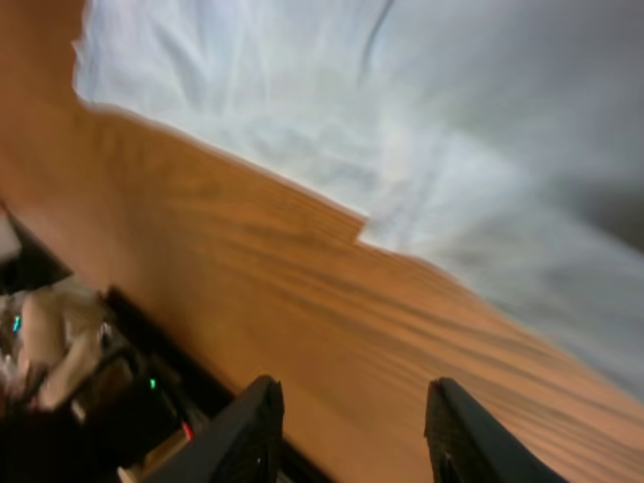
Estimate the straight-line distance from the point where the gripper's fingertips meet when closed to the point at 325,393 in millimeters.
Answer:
181

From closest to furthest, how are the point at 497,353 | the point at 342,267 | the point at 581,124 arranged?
the point at 581,124 < the point at 497,353 < the point at 342,267

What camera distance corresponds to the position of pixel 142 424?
14.69 inches

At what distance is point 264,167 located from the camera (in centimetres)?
20.9

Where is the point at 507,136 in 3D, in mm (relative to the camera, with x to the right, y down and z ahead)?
(54, -31, 122)

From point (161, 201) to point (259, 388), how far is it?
0.833 ft

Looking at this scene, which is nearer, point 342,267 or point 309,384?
point 342,267

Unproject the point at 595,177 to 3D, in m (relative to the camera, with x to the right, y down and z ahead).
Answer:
(0.073, -0.017, 0.110)

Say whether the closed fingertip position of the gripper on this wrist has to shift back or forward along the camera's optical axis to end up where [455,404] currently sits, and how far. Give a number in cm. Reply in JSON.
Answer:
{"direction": "back", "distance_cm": 2.0}

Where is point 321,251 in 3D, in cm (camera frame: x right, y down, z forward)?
(0.0, 0.5, 20.9)

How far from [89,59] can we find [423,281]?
0.24 metres

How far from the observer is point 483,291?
152 mm

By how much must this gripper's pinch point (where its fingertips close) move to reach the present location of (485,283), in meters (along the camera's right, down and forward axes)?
(0.051, -0.020, 0.055)

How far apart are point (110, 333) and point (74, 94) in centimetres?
24.6

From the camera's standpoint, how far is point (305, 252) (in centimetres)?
21.8

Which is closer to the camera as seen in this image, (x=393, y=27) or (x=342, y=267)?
(x=393, y=27)

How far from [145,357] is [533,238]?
379 mm

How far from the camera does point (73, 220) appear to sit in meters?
0.50

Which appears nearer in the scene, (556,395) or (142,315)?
(556,395)

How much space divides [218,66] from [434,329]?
0.15 metres

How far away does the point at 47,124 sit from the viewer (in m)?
0.42

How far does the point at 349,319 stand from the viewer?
0.22 metres

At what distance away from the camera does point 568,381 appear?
0.467ft

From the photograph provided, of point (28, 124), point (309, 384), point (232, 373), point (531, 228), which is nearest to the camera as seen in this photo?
point (531, 228)

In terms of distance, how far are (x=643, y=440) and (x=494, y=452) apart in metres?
0.11

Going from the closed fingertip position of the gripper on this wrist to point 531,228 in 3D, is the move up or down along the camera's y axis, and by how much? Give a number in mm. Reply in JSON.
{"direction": "up", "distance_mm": 38}

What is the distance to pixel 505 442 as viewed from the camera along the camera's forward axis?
6.3cm
